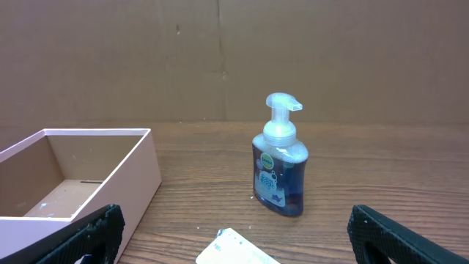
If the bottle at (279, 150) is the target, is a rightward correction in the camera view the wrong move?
No
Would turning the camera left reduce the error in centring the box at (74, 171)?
Yes
